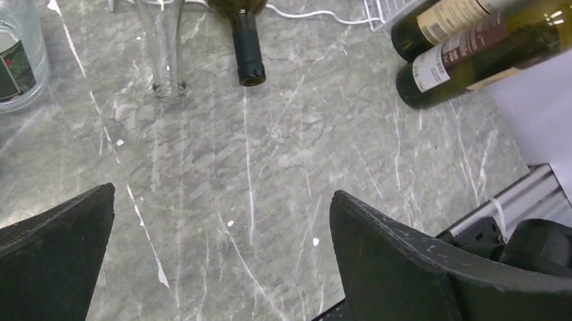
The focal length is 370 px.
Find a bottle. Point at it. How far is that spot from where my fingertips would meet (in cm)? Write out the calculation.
Where the fingertips would meet: pixel (221, 194), depth ≈ 14.9 cm
Bottle: pixel (530, 32), depth ≈ 37.3 cm
Ahead = object depth − fingertip depth = 37.3 − 14.9 = 22.4 cm
Right of the fingertips ≈ 30.5 cm
Down from the fingertips ≈ -13.8 cm
Distance = √(ahead² + right² + down²) = √(22.4² + 30.5² + (-13.8)²) = 40.3 cm
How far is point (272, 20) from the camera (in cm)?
48.4
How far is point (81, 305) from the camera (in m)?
0.12
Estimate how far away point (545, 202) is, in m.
0.60
